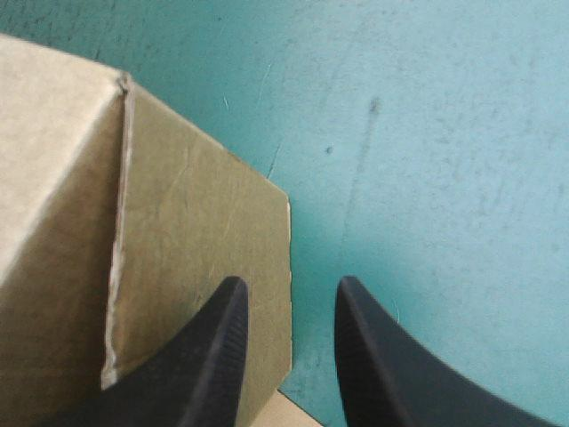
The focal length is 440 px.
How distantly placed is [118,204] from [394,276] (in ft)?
0.634

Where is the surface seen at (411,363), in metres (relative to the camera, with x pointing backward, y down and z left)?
(-0.078, 0.030, -0.023)

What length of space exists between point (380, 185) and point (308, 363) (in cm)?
11.2

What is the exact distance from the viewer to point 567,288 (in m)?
0.236

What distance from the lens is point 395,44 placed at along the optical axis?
27.0 cm

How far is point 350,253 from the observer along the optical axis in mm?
259

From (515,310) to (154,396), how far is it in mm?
228

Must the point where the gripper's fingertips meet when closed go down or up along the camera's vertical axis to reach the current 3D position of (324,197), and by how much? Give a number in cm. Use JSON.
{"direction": "up", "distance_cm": 3.0}

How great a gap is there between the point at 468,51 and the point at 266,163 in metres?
0.137

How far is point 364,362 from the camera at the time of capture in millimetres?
84

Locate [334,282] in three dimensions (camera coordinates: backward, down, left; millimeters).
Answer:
(-258, 53, -30)

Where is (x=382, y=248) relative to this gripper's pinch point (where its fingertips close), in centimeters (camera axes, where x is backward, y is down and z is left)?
(-13.4, 0.0, -5.6)

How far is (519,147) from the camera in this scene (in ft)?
0.820

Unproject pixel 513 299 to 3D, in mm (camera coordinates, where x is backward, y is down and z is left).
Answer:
(-240, 58, -125)

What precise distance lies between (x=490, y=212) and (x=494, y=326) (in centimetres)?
6.2

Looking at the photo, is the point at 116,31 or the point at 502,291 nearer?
the point at 502,291

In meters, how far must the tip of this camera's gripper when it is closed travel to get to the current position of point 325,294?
0.141

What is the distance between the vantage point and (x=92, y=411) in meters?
0.062

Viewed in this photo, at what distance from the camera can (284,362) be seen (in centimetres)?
24.6

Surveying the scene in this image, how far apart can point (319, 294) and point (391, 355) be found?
0.594 feet

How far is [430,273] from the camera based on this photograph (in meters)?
0.250

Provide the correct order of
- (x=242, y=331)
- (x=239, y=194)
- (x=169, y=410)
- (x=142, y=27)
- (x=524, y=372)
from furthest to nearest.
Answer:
(x=142, y=27)
(x=524, y=372)
(x=239, y=194)
(x=242, y=331)
(x=169, y=410)

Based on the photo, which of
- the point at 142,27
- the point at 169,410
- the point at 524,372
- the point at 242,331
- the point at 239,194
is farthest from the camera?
the point at 142,27

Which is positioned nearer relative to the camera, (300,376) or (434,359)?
(434,359)

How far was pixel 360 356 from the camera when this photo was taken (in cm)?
8.9

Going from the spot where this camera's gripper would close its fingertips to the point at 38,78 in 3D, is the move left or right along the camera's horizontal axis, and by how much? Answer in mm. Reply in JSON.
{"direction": "left", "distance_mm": 50}

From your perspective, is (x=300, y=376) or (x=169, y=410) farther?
(x=300, y=376)
